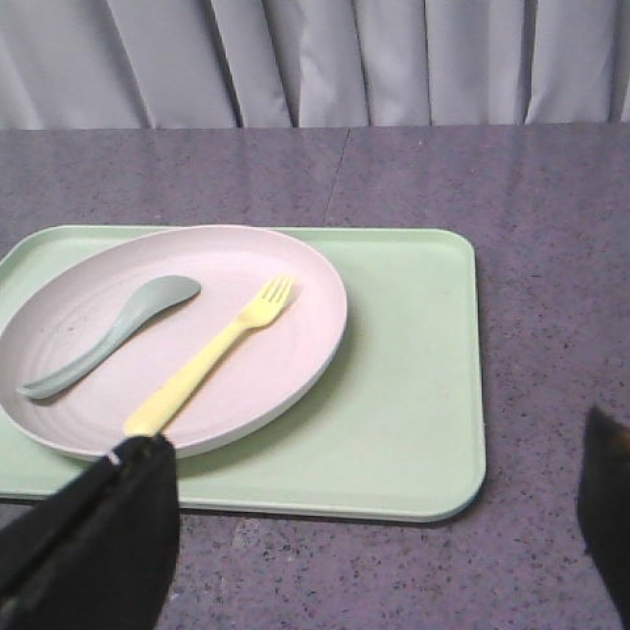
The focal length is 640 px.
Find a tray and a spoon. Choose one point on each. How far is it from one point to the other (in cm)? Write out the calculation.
Tray: at (383, 442), depth: about 37.0 cm
Spoon: at (164, 292), depth: about 47.2 cm
Gap in the image plane: about 17.9 cm
Depth gap = 47.2 - 37.0 = 10.2 cm
Straight-line distance = sqrt(gap in the image plane^2 + depth gap^2) = sqrt(17.9^2 + 10.2^2) = 20.6 cm
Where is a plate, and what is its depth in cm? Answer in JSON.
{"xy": [276, 364], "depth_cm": 42.4}
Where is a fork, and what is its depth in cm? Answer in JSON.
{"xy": [261, 311], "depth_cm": 46.3}
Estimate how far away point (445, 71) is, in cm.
70.6
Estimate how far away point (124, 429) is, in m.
0.383
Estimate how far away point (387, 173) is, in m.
0.642
